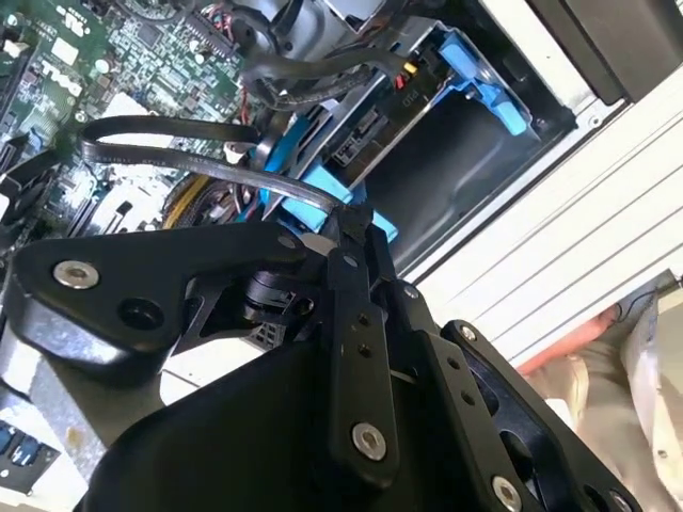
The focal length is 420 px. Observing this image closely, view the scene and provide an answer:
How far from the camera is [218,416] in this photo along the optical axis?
65mm

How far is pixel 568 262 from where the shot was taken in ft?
1.325

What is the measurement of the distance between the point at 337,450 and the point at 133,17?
0.995 feet

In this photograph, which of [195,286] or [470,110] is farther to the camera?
[470,110]

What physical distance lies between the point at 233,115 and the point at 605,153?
30.0 cm

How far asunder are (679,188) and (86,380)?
0.455 metres

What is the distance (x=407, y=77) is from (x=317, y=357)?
0.122 metres

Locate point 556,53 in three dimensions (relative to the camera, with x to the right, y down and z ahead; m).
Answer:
(0.077, -0.072, 0.149)

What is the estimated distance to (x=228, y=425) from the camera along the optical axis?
0.211 ft

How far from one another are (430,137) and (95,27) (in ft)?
0.747

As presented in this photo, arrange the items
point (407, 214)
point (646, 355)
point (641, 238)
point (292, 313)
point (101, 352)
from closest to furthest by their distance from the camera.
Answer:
point (101, 352), point (292, 313), point (407, 214), point (641, 238), point (646, 355)

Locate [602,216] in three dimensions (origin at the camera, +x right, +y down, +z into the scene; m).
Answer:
(0.236, -0.035, 0.377)

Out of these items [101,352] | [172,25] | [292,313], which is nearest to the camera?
[101,352]

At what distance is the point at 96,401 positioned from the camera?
0.207 feet

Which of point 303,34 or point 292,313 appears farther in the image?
point 303,34

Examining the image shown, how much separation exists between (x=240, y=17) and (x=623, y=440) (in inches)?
29.85

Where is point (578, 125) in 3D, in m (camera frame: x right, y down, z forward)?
(0.093, -0.051, 0.164)

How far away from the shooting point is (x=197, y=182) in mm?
258

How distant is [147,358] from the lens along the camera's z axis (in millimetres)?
65

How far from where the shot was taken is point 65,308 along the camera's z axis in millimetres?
63

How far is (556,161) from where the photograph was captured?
0.561 ft

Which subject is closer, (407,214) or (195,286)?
(195,286)

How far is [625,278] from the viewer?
0.417m
